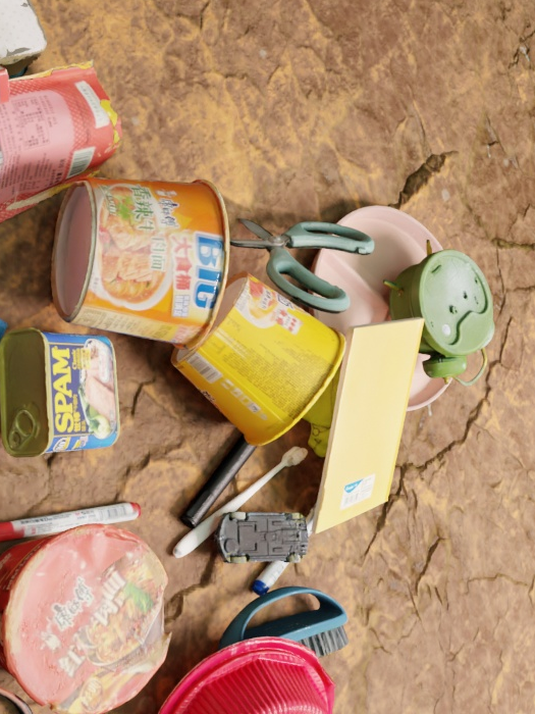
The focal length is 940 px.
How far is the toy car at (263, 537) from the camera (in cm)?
88.4
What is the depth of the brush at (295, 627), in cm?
88.3
